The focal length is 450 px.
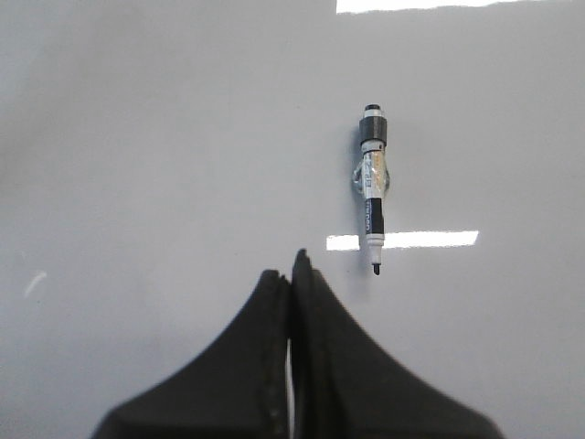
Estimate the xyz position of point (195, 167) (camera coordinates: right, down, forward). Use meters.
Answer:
(-0.085, -0.028, 0.388)

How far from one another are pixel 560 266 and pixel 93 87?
1.398 feet

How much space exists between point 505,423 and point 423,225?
160 millimetres

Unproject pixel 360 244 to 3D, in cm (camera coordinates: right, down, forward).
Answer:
(5.6, 3.6, 37.3)

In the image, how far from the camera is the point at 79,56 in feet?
1.363

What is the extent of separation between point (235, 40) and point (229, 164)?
0.118 m

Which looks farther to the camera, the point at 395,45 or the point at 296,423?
the point at 395,45

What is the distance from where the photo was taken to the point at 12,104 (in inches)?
15.91

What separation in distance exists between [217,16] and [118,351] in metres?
0.304

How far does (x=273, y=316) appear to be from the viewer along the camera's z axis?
0.087 metres

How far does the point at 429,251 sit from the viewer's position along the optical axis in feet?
1.218

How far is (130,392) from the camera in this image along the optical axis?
0.349 m

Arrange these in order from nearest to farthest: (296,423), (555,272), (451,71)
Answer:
(296,423) < (555,272) < (451,71)

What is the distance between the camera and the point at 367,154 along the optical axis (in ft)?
1.186

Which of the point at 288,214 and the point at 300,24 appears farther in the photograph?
the point at 300,24

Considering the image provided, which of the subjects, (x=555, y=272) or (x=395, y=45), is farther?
(x=395, y=45)

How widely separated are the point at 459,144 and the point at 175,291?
0.880 feet

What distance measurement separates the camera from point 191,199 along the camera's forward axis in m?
0.382

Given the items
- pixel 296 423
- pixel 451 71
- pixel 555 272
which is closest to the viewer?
pixel 296 423

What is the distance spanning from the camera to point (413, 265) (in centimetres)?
36.9

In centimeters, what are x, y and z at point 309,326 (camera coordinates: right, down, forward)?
(0.3, 2.4, 8.5)

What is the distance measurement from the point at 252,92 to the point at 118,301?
20.9 centimetres

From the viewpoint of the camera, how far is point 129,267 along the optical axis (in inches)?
14.56
